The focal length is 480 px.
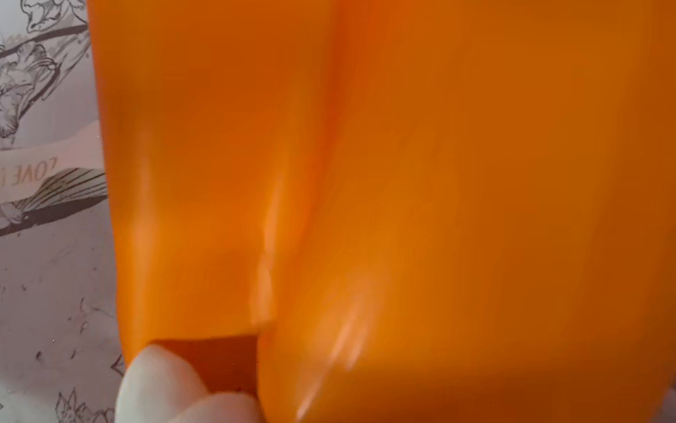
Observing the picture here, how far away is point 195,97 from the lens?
0.268 ft

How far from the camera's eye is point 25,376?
6.99 inches

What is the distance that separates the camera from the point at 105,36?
82 mm

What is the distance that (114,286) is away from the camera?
0.561 feet

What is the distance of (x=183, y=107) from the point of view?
0.08 m

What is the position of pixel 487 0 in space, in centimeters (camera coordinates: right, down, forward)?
(1.7, -2.4, 6.2)

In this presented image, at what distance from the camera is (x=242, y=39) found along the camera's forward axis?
0.08m

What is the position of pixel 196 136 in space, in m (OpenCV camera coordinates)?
(-0.026, -0.013, 0.084)

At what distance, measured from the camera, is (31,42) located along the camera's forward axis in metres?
0.21

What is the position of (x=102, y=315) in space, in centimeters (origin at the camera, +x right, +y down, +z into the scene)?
(-9.0, 3.8, 17.1)

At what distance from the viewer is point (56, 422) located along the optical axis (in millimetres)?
169

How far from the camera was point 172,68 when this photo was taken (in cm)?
8.0
